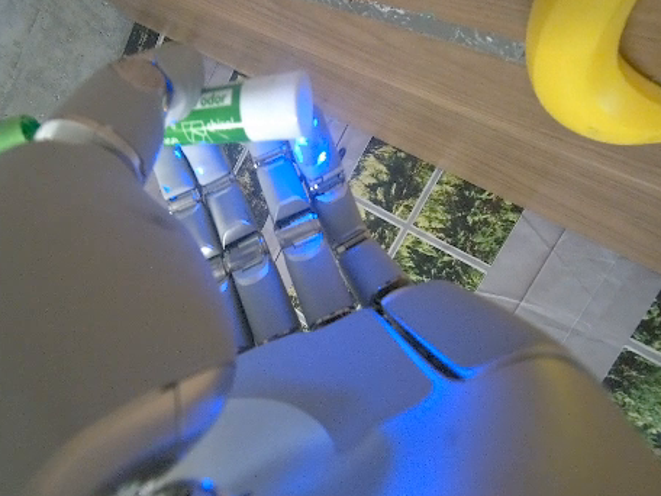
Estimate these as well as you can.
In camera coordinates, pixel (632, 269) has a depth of 45 centimetres.
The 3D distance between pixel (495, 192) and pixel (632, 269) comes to 16 centimetres.
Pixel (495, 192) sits 48 centimetres from the camera.
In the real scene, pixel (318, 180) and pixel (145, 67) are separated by 7 centimetres, point to point.
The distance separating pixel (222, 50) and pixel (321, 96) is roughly 23 centimetres.
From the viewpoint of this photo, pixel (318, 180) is 14 centimetres away.
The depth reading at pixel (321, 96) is 52 centimetres.
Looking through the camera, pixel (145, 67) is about 9 centimetres away.
